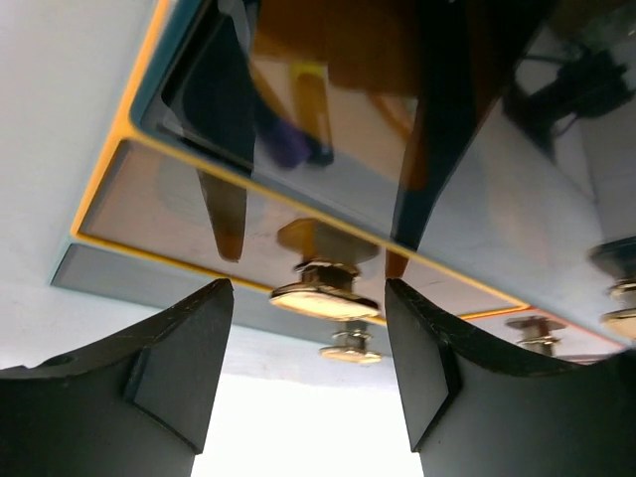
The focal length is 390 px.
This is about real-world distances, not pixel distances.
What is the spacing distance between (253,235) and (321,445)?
0.625 ft

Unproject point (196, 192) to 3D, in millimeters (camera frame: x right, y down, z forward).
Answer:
(-34, -14, 105)

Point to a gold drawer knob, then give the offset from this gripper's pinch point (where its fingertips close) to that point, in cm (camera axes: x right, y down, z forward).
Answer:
(323, 296), offset (0.7, 0.3, -0.9)

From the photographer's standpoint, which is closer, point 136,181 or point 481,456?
point 481,456

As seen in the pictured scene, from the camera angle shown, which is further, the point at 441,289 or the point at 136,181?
the point at 441,289

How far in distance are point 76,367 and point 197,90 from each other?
0.181ft

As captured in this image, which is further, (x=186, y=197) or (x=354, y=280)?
(x=354, y=280)

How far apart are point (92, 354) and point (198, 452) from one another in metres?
0.050

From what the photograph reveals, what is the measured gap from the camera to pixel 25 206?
192mm

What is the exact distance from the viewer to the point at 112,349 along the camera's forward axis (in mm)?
81

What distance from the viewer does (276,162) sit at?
0.095 metres

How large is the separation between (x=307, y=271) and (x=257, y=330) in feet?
0.394

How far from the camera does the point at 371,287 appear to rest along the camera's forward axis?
6.40 inches

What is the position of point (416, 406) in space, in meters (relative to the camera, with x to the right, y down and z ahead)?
(0.024, 0.041, 0.097)

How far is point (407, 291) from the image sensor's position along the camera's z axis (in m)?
0.122

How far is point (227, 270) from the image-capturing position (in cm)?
15.8

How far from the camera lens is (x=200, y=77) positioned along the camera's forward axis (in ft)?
0.240

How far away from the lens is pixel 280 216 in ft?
0.382
